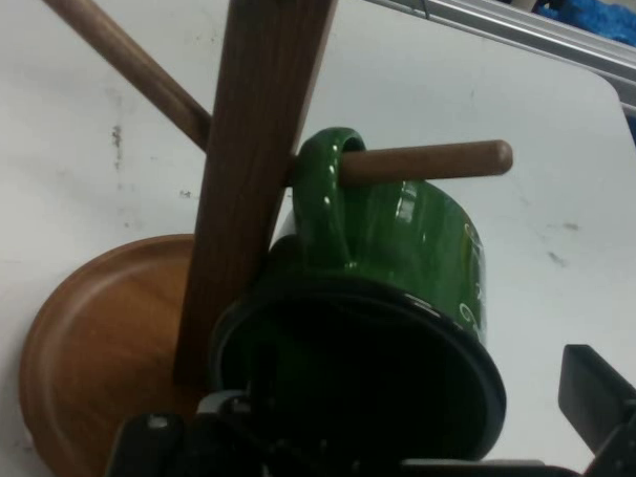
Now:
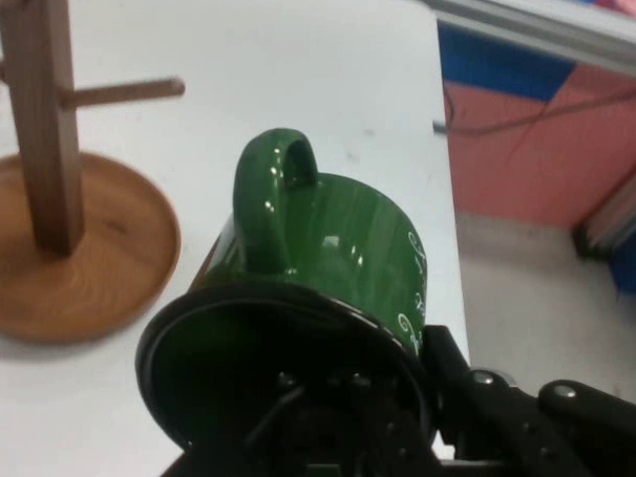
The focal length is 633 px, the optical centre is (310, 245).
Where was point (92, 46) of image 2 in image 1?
hidden
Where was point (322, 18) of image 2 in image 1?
[489, 87]
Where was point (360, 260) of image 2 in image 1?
moved
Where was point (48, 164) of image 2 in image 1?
[234, 269]
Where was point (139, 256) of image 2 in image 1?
hidden
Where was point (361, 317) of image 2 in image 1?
moved
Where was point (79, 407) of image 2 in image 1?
out of view
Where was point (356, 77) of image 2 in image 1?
[541, 157]
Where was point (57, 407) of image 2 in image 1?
out of view
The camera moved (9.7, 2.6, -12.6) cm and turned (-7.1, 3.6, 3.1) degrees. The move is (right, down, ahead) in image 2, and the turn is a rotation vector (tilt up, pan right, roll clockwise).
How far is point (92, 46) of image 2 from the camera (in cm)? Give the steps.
Match in image 1: hidden, so can't triangulate
Depth: about 54.7 cm
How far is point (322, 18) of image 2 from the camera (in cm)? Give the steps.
Match in image 1: (489, 87)
Lens distortion: small
With the camera's turn undone = (489, 87) rotated by (7.1, -3.6, -3.1) degrees = (442, -5)
Parallax in x = 442 - 322 = 120 px
Pixels from centre = 442 - 310 = 132 px
Depth = (focal length * move right - pixels from centre * move ahead) / parallax = (633 * 9.7 - 132 * (-12.6)) / 120 = (6140.1 - (-1663.2)) / 120 = 7803.3 / 120 = 65.0 cm
